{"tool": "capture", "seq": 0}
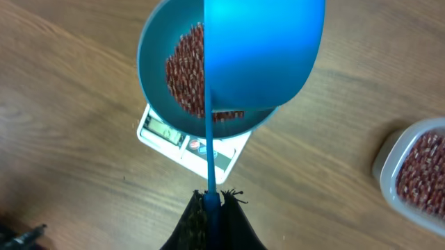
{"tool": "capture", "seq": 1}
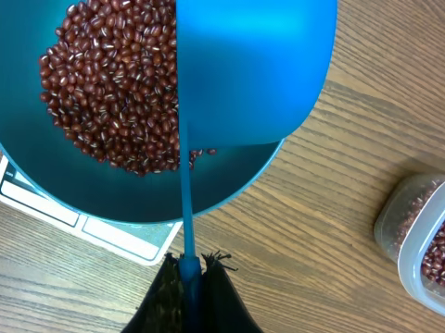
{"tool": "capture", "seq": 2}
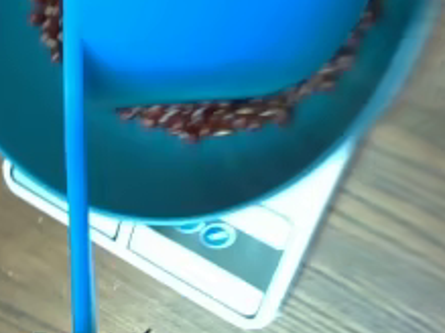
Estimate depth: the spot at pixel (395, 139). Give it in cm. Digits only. 27.5
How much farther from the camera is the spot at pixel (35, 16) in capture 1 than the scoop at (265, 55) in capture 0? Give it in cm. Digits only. 8.4
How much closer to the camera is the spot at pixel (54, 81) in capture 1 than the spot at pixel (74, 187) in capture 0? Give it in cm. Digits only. 19.9
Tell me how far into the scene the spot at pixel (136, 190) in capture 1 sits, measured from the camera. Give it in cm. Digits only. 19.6
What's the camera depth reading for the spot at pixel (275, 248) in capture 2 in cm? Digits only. 28.2
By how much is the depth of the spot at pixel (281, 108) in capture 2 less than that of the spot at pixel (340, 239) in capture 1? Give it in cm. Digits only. 6.5
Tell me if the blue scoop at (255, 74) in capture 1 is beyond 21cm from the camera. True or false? False
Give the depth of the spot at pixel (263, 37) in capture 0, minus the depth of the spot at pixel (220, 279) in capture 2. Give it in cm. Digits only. -21.8
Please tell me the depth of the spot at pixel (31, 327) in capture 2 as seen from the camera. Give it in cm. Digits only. 36.7
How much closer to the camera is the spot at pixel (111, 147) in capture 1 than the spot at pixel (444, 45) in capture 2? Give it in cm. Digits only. 6.4
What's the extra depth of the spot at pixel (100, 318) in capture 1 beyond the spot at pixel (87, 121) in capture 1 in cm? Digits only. 8.6
